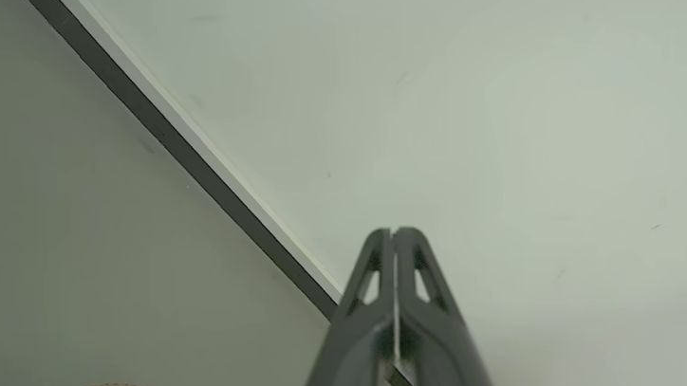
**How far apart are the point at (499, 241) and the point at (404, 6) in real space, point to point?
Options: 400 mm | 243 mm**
400 mm

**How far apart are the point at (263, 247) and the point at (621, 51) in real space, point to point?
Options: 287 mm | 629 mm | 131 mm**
629 mm

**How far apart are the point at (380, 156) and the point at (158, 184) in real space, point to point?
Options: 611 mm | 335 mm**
335 mm

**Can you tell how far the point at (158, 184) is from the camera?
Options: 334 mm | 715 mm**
715 mm

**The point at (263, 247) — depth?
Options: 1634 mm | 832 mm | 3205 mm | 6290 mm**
832 mm

